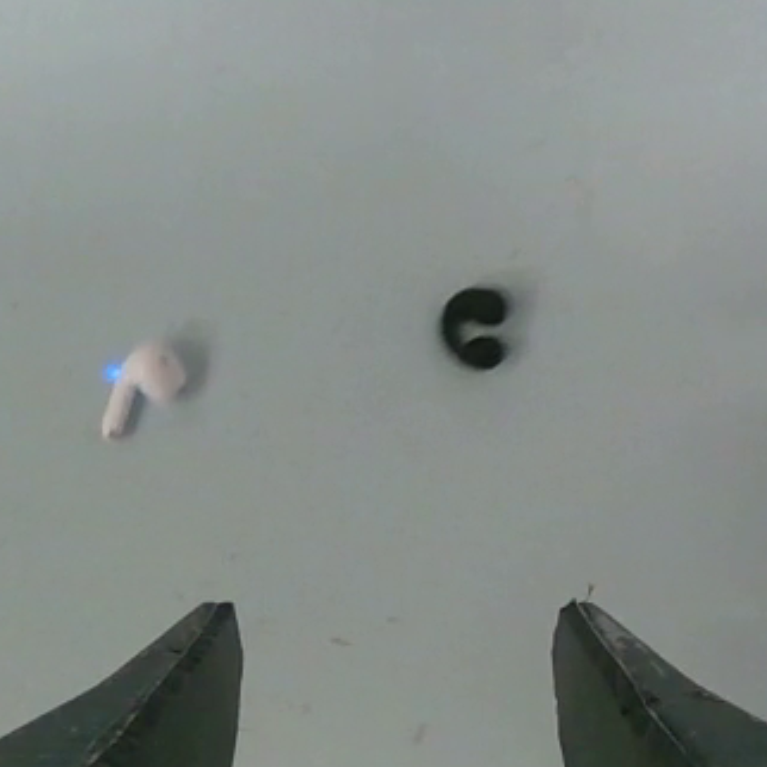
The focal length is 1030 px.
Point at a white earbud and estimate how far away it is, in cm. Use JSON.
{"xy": [151, 377], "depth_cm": 31.2}
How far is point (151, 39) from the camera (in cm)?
32.9
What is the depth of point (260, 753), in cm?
30.8
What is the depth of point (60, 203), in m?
0.316
